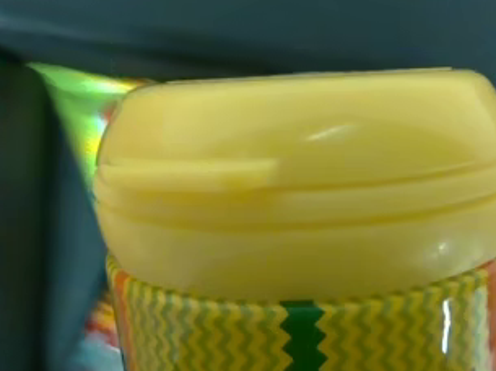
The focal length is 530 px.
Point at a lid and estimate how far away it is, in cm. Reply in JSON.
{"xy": [313, 171], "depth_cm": 5.3}
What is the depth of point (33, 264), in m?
0.20
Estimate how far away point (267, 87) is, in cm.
5.6
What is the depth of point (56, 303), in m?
0.20
